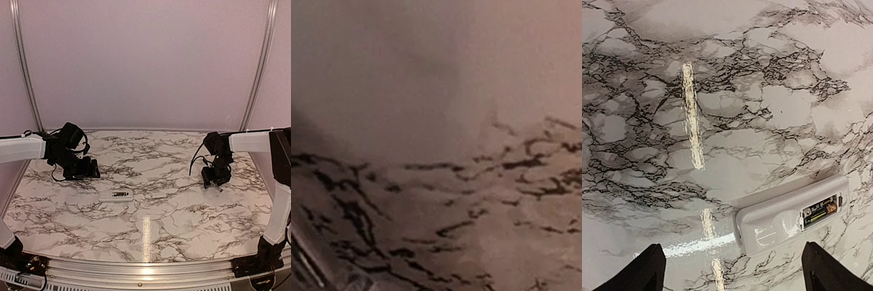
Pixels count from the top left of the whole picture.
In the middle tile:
**What's the z-distance of the point at x=469, y=77 from the camera? Tell me briefly.**
Roughly 7.8 centimetres.

**What's the z-distance of the point at x=347, y=232 from the camera? Tell me briefly.**
Roughly 8.3 centimetres.

**What's the z-distance of the point at x=338, y=156 from the camera? Tell me briefly.**
Roughly 7.7 centimetres.

